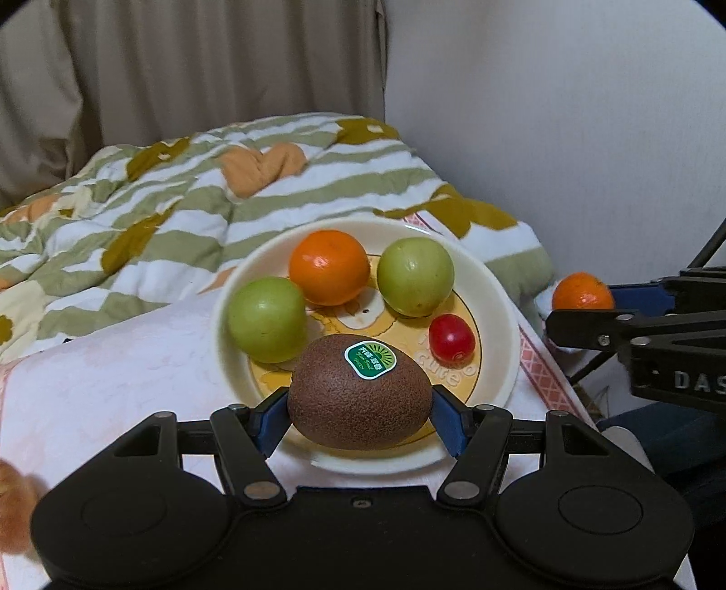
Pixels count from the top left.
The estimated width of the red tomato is 3.0 cm.
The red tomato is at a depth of 20.8 cm.
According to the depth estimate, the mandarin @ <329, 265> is 22.4 cm from the camera.
